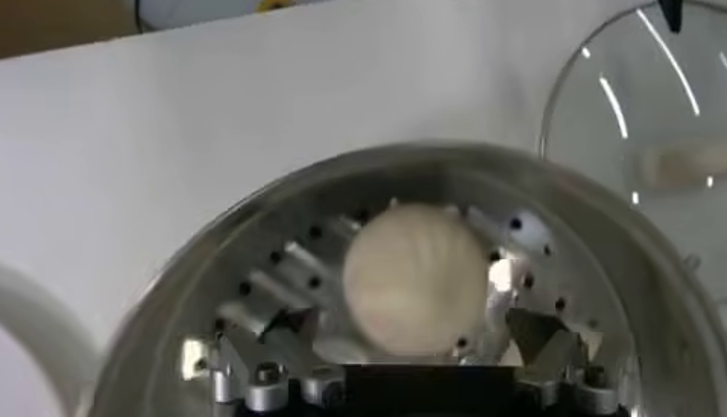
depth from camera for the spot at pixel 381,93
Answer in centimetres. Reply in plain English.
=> The distance between the lens and the spot at pixel 381,93 is 41.4 centimetres.
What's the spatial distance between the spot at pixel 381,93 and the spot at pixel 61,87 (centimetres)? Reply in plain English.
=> The segment joining the spot at pixel 381,93 and the spot at pixel 61,87 has a length of 24.9 centimetres.
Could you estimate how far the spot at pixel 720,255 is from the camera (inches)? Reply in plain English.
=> The spot at pixel 720,255 is at a depth of 17.6 inches.
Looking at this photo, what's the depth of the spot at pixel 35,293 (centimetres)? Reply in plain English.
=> The depth of the spot at pixel 35,293 is 39.6 centimetres.
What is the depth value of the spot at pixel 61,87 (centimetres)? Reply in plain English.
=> The range from the camera to the spot at pixel 61,87 is 39.2 centimetres.
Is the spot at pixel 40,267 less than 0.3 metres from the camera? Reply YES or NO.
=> NO
